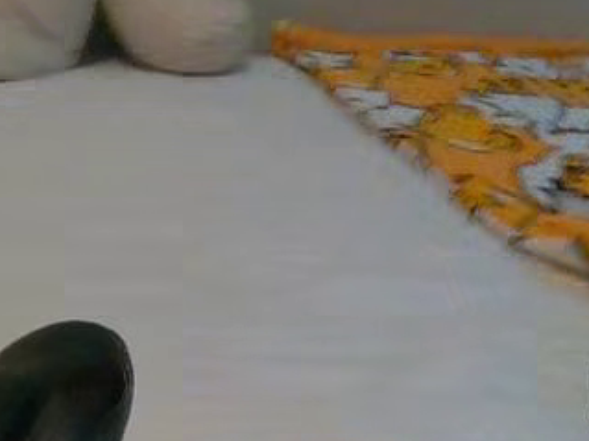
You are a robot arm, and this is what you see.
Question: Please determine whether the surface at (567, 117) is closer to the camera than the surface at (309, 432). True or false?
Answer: false

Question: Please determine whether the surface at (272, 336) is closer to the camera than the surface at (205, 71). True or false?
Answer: true

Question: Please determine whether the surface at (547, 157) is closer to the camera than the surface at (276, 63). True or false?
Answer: true

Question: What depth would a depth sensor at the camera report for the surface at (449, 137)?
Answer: around 860 mm

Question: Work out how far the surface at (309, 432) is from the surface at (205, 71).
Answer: around 746 mm

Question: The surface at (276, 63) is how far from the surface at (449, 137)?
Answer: around 387 mm

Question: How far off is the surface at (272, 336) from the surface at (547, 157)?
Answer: around 467 mm

